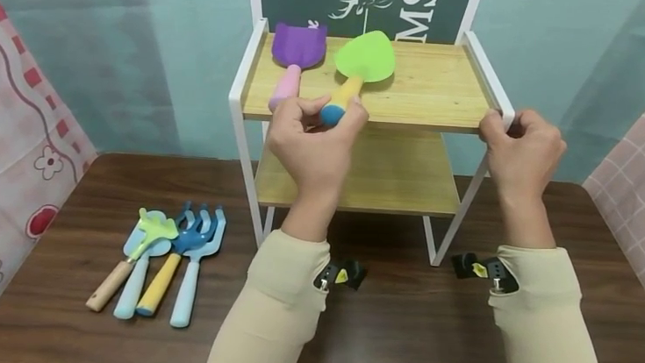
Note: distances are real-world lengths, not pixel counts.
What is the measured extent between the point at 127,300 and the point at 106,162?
1.153ft

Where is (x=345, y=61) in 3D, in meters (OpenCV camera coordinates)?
(0.027, -0.156, 0.461)

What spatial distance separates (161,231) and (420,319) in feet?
1.423

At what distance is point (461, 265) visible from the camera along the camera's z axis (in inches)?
17.35

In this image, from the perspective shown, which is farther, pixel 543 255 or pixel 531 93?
pixel 531 93

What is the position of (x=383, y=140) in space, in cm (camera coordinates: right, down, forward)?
(9.9, -7.5, 64.8)

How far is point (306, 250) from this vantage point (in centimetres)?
35.7

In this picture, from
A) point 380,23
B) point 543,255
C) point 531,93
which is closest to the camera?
point 543,255

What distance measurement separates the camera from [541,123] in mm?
389

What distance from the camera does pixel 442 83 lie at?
487 mm

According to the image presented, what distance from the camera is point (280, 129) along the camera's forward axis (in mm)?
349

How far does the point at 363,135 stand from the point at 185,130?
35.8cm

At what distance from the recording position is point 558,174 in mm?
859

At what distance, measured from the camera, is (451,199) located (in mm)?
579

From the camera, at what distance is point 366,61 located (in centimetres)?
46.2

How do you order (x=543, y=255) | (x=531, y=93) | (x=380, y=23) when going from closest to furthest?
(x=543, y=255), (x=380, y=23), (x=531, y=93)

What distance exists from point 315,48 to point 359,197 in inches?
9.08

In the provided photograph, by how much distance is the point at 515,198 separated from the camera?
38.8cm

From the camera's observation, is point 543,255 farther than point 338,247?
No

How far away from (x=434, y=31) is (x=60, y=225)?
0.705 metres

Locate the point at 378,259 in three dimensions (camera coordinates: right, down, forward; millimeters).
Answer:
(93, 142, 679)

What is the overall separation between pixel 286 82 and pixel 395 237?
1.289ft
